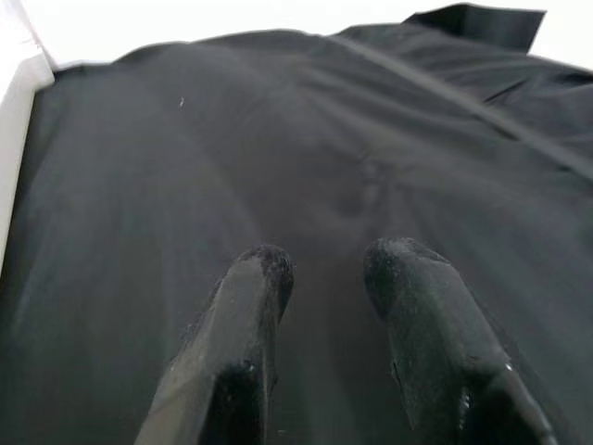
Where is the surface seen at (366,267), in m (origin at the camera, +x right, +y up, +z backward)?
(0.018, -0.014, -0.101)

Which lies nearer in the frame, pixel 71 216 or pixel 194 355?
pixel 194 355

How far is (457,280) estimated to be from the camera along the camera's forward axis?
7.1 cm

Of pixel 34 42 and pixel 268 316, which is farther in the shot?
pixel 34 42

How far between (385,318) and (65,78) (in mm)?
386

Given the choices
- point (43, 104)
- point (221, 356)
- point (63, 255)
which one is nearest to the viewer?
point (221, 356)

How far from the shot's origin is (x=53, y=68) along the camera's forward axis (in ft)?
1.234

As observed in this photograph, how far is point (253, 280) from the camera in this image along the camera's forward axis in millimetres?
74

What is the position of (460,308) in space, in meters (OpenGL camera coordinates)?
(0.028, -0.016, -0.064)

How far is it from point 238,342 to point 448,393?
0.035 metres

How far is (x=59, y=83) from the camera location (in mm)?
341

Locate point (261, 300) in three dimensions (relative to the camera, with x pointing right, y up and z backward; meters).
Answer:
(-0.007, -0.016, -0.070)

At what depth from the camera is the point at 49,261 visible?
184 millimetres

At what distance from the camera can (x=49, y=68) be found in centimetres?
35.6

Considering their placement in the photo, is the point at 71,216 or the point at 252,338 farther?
the point at 71,216

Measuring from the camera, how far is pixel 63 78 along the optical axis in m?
0.350

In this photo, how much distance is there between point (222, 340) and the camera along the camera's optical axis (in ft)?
0.197

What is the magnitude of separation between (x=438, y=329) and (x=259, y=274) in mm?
35

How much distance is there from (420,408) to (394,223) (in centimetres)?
9.9

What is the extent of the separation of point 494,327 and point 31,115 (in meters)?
0.354

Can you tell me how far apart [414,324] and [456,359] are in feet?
0.041

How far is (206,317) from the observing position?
0.064 metres

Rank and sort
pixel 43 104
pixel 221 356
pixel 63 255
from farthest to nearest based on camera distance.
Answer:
pixel 43 104
pixel 63 255
pixel 221 356
